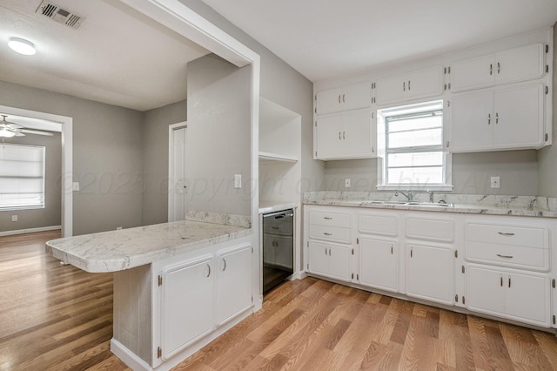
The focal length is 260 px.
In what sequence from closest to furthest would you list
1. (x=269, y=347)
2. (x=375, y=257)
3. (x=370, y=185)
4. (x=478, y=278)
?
(x=269, y=347)
(x=478, y=278)
(x=375, y=257)
(x=370, y=185)

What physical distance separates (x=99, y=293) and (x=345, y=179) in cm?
328

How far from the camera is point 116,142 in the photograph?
4.64 m

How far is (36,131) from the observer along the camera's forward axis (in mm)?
6184

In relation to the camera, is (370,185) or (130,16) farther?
(370,185)

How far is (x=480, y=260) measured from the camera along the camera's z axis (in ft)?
7.47

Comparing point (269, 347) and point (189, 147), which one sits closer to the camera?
point (269, 347)

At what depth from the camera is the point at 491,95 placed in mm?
2516

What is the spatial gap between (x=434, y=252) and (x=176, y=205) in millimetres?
3736

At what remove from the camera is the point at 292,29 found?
2354 millimetres

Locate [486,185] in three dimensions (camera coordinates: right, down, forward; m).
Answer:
(2.22, 0.00, 2.72)

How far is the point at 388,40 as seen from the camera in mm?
2512

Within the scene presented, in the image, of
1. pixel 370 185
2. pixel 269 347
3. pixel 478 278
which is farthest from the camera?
pixel 370 185

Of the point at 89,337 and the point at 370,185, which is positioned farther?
the point at 370,185

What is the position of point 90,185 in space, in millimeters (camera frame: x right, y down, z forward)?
(-3180, 7, 4328)

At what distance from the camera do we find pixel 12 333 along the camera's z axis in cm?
205

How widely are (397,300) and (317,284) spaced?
0.88 metres

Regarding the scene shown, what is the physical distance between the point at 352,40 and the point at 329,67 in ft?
1.95

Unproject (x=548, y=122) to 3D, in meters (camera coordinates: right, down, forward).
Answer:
(2.41, -0.56, 2.28)

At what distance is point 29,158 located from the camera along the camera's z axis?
6266 millimetres

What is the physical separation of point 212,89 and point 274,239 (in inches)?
68.4

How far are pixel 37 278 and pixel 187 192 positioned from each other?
2359 millimetres

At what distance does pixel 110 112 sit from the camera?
456 centimetres
